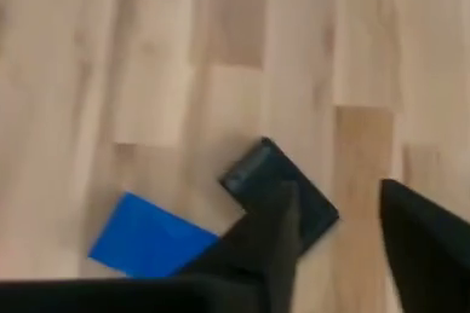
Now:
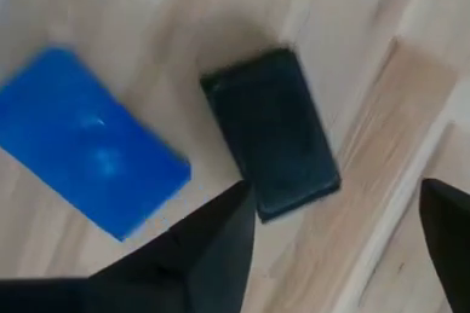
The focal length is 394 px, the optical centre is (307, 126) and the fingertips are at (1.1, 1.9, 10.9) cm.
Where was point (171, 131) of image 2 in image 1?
[212, 224]
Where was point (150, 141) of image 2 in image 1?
[199, 232]
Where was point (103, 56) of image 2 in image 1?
[155, 191]
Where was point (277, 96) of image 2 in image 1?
[270, 172]
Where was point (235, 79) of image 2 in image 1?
[239, 171]
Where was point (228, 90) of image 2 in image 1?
[237, 180]
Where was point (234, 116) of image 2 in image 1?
[247, 195]
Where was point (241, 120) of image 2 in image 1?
[253, 196]
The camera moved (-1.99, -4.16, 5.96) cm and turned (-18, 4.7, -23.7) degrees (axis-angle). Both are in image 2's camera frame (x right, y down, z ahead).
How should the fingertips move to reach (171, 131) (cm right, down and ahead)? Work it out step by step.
Same point in image 1: (212, 224)
Lens distortion: small
Without the rotation = (212, 224) rotated by (18, -4.7, 23.7) degrees = (172, 49)
Shift in y = 49 - 131 = -82 px
Pixels from centre = 49 - 126 = -77 px
Depth = (focal length * move down - pixels from centre * move ahead) / shift = (394 * (-4.16) - (-77) * 5.96) / (-82) = (-1639.04 - (-458.92)) / (-82) = -1180.12 / (-82) = 14.4 cm
Right of the camera = (x - centre x) * depth / focal length = (171 - 307) * 14.4 / 394 = -5.0 cm
Down from the camera = (y - centre y) * depth / focal length = (131 - 126) * 14.4 / 394 = 0.2 cm
From the fingertips = (right, down, depth) - fingertips = (-5.0, 0.2, 14.4) - (1.1, 1.9, 10.9) = (-6.1, -1.7, 3.5) cm
Between the fingers? no
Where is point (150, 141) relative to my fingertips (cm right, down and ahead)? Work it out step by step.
Same point in image 1: (199, 232)
Lens distortion: small
Without the rotation = (199, 232) rotated by (18, -4.7, 23.7) degrees = (157, 51)
Shift in y = 51 - 141 = -90 px
Pixels from centre = 51 - 126 = -75 px
Depth = (focal length * move down - pixels from centre * move ahead) / shift = (394 * (-4.16) - (-75) * 5.96) / (-90) = (-1639.04 - (-447)) / (-90) = -1192.04 / (-90) = 13.2 cm
Right of the camera = (x - centre x) * depth / focal length = (150 - 307) * 13.2 / 394 = -5.3 cm
Down from the camera = (y - centre y) * depth / focal length = (141 - 126) * 13.2 / 394 = 0.5 cm
From the fingertips = (right, down, depth) - fingertips = (-5.3, 0.5, 13.2) - (1.1, 1.9, 10.9) = (-6.4, -1.4, 2.3) cm
Between the fingers? no
